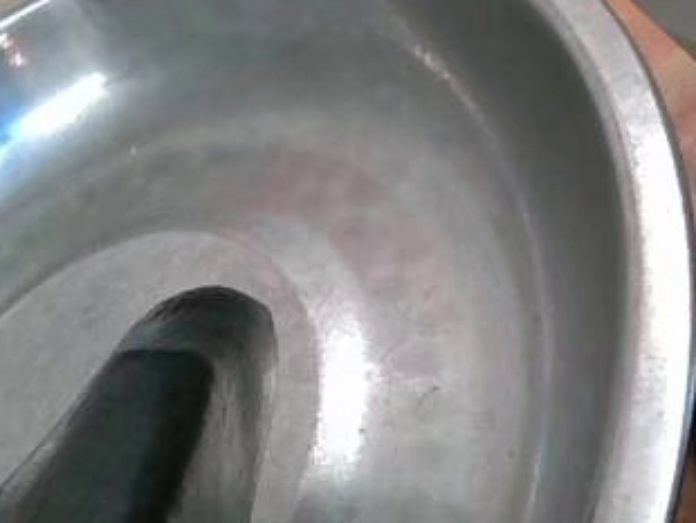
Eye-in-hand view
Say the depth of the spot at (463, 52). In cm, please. 13.2
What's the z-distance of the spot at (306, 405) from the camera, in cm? 13.0
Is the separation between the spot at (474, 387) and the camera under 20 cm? yep
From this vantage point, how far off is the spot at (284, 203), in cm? 15.9
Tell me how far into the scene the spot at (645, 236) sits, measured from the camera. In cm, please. 8.6
